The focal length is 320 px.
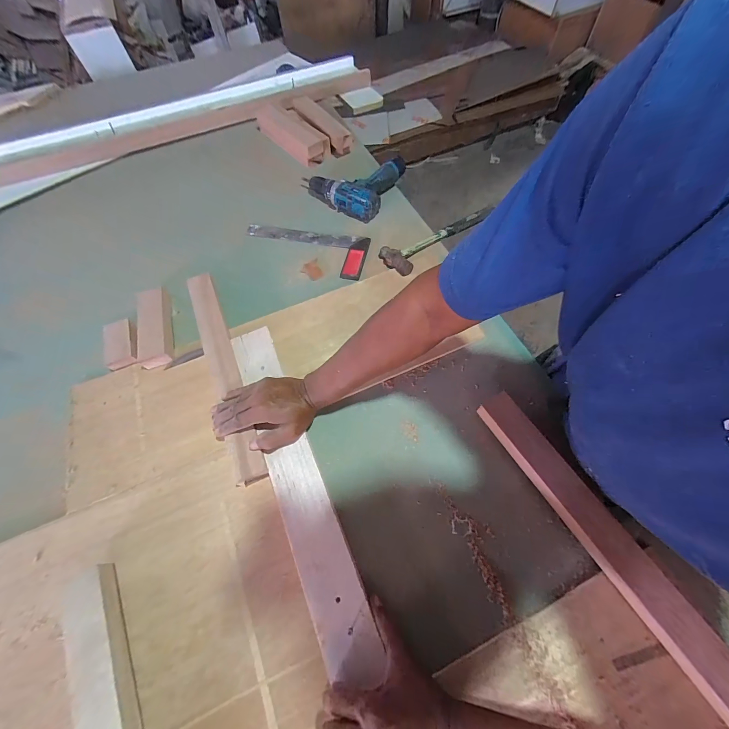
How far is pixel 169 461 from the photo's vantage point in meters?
0.51

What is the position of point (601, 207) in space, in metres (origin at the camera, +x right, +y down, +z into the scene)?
(0.147, -0.097, 0.196)

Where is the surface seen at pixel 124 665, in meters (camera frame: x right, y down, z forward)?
(-0.283, 0.355, 0.373)

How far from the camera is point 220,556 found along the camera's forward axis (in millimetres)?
444

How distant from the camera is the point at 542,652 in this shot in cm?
38.6

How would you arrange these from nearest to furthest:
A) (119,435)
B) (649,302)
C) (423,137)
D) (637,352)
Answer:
(649,302) < (637,352) < (119,435) < (423,137)

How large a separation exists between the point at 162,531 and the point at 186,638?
0.14 meters

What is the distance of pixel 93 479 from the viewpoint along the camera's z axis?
1.648ft

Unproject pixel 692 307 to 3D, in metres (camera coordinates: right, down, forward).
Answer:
(0.195, -0.034, 0.188)

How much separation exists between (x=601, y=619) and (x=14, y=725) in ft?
2.38

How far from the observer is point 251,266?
27.81 inches

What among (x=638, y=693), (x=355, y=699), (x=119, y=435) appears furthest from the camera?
(x=119, y=435)

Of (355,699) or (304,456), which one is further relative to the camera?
(304,456)

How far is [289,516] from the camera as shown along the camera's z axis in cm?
45.0

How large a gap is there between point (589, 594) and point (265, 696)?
0.42 meters

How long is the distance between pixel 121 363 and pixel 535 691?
792 mm

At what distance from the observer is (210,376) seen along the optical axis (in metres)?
0.57

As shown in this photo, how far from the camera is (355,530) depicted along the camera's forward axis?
0.47 meters

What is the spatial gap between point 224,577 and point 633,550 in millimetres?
540

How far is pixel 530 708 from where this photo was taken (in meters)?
0.36

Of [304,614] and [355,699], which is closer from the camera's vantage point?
[355,699]

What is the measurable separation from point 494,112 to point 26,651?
310.4 cm

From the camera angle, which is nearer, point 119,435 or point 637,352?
point 637,352
